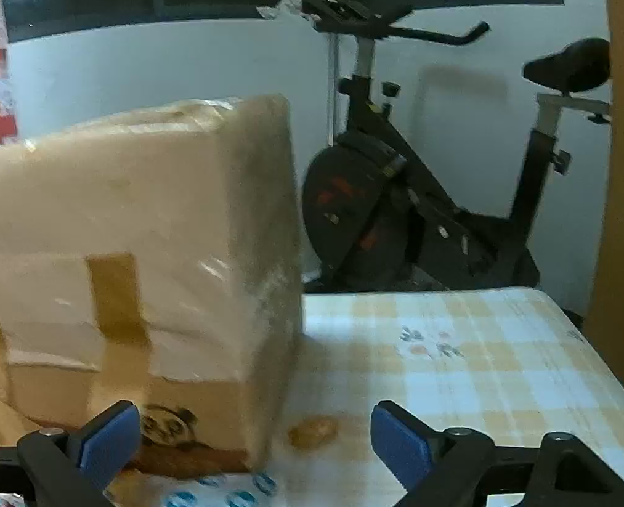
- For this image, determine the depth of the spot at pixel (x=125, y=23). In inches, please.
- 46.1 inches or so.
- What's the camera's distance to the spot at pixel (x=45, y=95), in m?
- About 1.028 meters.
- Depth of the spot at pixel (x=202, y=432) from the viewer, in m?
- Roughly 0.235 meters.
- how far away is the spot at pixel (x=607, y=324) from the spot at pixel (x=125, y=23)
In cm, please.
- ~139.0 centimeters
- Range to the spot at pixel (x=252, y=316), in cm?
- That's 23.1 centimeters.
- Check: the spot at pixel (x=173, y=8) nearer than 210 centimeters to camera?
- Yes.
